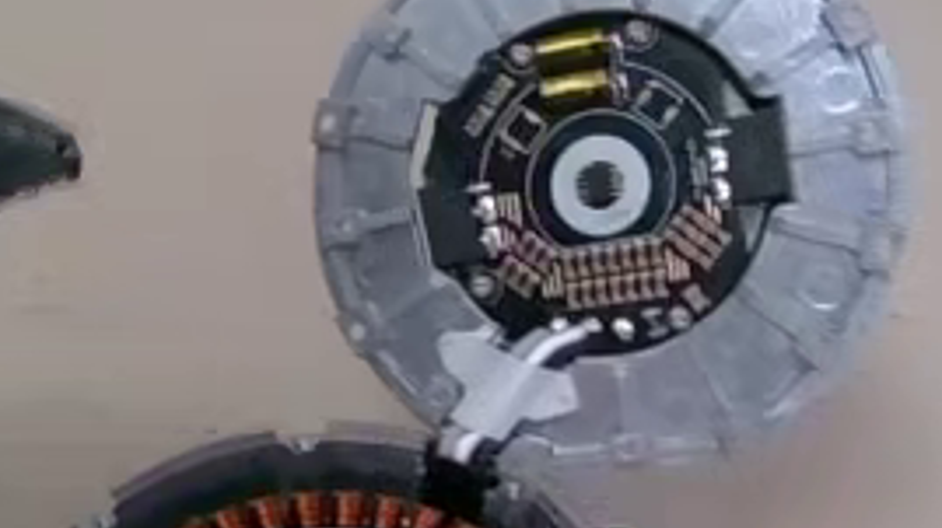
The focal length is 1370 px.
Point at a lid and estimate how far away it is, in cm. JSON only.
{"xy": [618, 152], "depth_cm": 21.1}
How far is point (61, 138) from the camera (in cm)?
17.5
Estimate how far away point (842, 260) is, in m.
0.198
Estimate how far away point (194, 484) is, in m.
0.210
